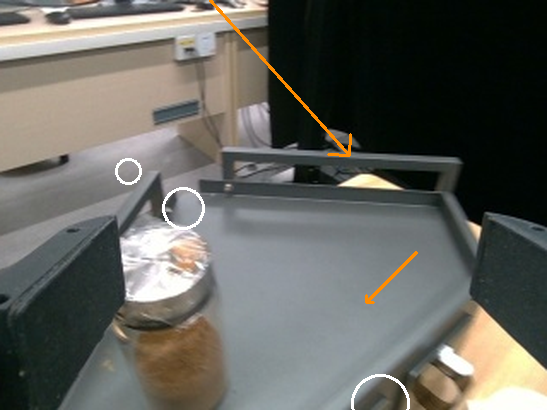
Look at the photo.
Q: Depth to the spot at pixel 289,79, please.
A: 1.42 meters
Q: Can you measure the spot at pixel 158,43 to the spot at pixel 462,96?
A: 1.14 meters
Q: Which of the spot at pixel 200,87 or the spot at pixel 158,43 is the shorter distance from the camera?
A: the spot at pixel 158,43
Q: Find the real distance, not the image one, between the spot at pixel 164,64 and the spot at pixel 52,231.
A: 0.87 meters
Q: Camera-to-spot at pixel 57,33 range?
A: 1.21 meters
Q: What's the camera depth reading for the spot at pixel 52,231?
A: 1.57 meters
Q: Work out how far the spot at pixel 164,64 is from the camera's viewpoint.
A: 1.54 meters
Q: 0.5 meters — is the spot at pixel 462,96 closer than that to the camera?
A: no
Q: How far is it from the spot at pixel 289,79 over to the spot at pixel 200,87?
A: 0.49 meters
